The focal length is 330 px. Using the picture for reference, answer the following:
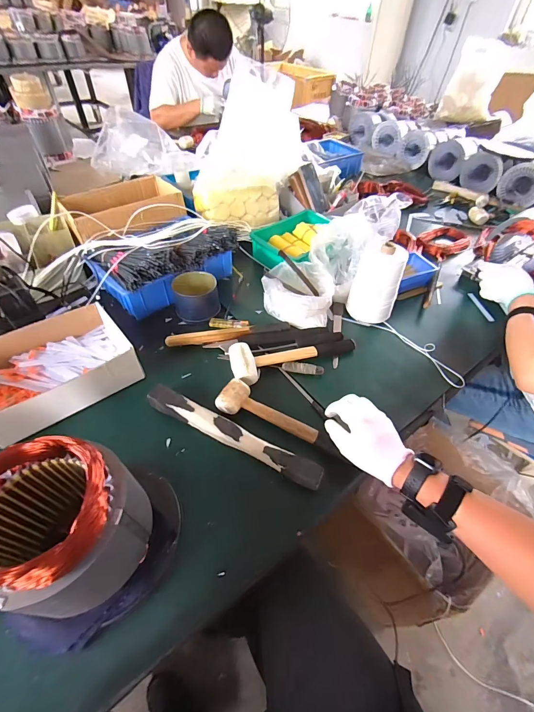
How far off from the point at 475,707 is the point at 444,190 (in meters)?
1.766

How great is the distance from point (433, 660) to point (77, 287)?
1.442 m

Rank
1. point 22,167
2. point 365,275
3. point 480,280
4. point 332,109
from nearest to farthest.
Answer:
point 365,275 → point 480,280 → point 22,167 → point 332,109

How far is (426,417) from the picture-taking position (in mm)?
606

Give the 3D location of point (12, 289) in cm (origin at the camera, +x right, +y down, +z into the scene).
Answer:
(-44.8, -11.5, 60.3)

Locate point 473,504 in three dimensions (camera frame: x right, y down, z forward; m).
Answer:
(0.243, 0.175, 0.369)

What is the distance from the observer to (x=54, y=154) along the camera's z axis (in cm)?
136.3

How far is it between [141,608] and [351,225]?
0.866 m

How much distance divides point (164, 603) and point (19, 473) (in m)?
0.231

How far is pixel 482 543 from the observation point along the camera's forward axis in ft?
1.167

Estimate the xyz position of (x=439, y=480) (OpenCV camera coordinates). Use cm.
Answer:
(22.3, 16.2, 40.8)

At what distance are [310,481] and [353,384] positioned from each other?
0.749ft

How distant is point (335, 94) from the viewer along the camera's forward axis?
6.940ft

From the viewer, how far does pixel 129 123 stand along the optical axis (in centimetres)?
129.2

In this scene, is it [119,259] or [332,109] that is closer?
[119,259]

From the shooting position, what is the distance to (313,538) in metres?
1.054

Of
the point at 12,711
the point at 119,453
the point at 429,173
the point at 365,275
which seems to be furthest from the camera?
the point at 429,173

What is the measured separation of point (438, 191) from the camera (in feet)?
4.469

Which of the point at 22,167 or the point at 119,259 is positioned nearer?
the point at 119,259

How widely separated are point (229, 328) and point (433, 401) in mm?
438

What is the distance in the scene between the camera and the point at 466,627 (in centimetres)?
97.7

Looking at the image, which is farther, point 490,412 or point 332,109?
point 332,109

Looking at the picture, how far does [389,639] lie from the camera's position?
973 millimetres
